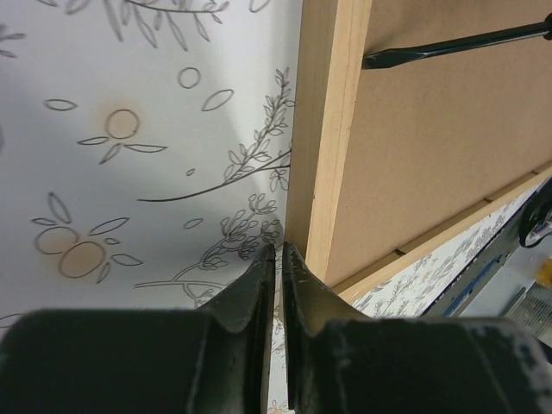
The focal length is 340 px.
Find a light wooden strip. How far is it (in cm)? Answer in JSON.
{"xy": [334, 26], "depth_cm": 9.9}
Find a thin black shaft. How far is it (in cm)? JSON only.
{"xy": [388, 58], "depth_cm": 12.2}
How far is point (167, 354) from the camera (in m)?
0.03
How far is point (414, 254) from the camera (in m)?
0.23
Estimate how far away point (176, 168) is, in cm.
10.5
